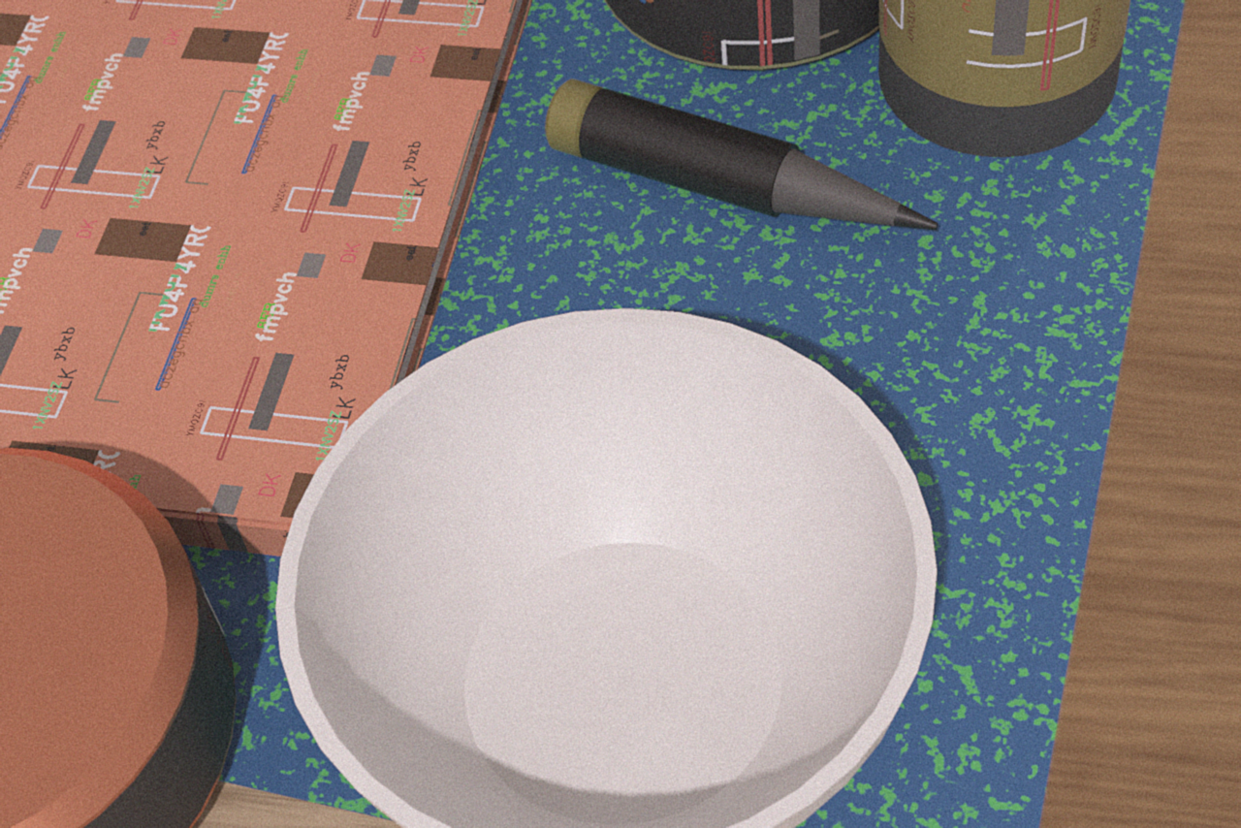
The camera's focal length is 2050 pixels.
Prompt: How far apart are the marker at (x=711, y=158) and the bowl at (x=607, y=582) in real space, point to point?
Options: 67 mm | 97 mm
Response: 97 mm

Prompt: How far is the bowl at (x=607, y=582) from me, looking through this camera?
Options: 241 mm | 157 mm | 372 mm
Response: 372 mm

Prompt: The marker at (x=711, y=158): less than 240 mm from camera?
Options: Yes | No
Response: No

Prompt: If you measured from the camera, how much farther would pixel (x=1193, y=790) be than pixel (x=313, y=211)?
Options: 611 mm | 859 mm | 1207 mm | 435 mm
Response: 611 mm

